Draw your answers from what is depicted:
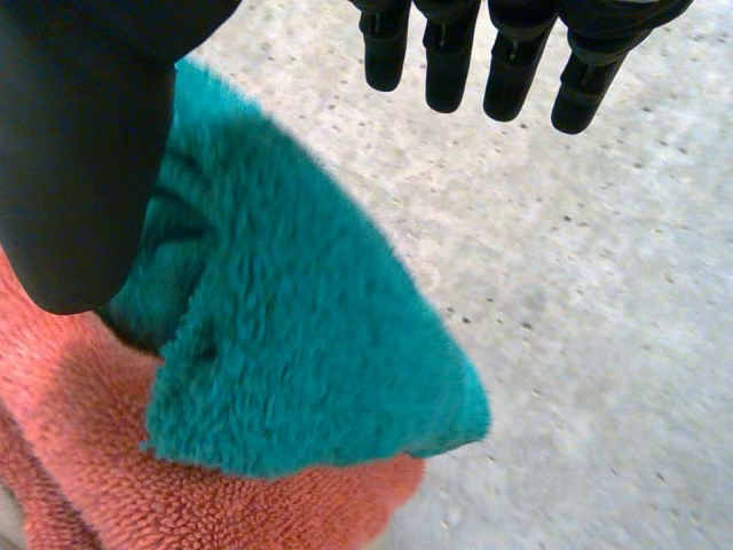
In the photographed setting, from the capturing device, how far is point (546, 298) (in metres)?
0.56

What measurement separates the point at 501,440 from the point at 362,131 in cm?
43.9

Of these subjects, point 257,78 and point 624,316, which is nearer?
point 624,316

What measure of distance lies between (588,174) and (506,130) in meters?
0.12

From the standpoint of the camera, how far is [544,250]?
0.56m

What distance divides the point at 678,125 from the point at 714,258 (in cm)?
16.9

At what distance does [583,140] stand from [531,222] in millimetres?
124

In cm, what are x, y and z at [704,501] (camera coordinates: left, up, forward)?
(-39.0, -26.2, 50.9)

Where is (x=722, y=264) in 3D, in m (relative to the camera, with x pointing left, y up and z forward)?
(-0.427, 0.009, 0.530)

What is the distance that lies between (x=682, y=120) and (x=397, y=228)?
375 mm

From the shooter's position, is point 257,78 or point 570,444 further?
point 257,78

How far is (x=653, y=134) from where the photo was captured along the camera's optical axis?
55.7cm

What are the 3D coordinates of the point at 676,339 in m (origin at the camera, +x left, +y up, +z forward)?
(-0.372, -0.081, 0.530)

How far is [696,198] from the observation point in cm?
54.1

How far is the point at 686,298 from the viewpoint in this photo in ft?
1.75

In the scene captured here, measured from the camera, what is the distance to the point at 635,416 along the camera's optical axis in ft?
1.74

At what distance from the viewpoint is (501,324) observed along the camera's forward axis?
22.21 inches

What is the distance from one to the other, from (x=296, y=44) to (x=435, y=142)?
253 mm

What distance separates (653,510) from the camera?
516 millimetres

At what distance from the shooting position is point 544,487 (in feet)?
1.76
